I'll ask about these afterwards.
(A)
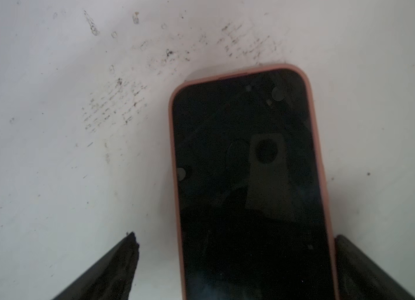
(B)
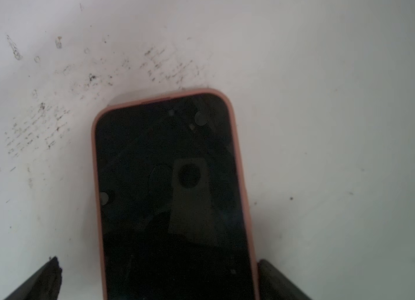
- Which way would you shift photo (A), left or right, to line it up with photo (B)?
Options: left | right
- left
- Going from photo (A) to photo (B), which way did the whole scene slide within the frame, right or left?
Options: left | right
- left
